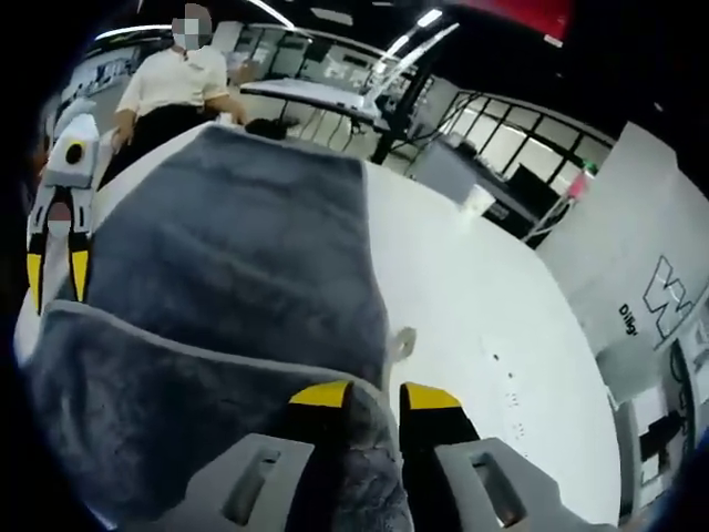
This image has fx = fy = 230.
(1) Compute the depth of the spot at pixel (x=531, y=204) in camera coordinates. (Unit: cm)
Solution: 230.4 cm
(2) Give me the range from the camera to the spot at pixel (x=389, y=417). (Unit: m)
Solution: 0.152 m
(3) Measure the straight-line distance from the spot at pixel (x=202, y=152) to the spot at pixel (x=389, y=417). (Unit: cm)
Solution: 43.3 cm
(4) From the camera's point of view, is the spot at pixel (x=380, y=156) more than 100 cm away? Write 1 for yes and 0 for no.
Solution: 0
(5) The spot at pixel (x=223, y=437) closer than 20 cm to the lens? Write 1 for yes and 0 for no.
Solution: 1
